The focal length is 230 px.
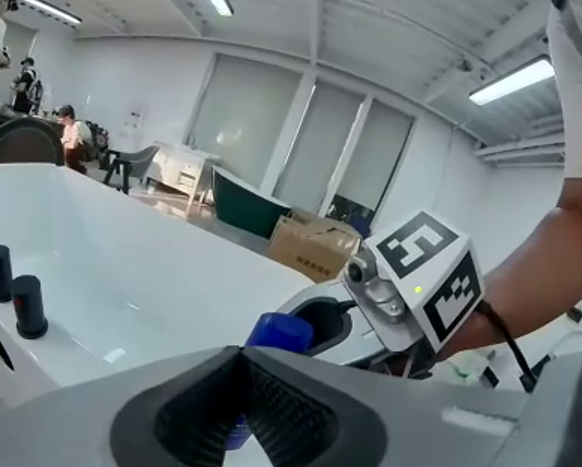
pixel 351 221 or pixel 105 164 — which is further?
pixel 351 221

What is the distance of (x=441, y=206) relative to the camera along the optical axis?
11.915 feet

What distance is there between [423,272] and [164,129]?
14.602ft

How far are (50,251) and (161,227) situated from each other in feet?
2.286

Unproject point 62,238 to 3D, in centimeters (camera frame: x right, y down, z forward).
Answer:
(-115.7, 1.7, 79.4)

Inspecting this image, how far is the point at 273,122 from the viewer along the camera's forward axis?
3583 millimetres

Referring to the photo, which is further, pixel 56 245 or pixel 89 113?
pixel 89 113

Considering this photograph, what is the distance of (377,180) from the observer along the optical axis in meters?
3.785

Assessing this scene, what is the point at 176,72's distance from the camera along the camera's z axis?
3.225 m

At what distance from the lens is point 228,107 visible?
11.558 feet

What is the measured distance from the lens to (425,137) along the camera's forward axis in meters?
3.457

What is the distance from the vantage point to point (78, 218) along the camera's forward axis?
802mm

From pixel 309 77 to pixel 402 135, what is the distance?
1772 mm

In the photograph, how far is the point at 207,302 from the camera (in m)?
0.883

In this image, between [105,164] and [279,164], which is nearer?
[105,164]

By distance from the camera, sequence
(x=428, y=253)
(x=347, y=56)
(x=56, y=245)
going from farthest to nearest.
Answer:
1. (x=347, y=56)
2. (x=56, y=245)
3. (x=428, y=253)

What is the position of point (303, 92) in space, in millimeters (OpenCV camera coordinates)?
(290, -2280, 3430)

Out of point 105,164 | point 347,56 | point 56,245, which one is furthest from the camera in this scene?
point 347,56

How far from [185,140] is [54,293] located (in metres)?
3.586

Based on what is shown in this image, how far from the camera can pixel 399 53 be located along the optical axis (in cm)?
247.3

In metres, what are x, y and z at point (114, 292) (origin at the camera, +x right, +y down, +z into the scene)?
(-0.791, 0.274, 0.814)

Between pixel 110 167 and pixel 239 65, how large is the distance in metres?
3.260

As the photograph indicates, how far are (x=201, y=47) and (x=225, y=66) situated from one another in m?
0.584
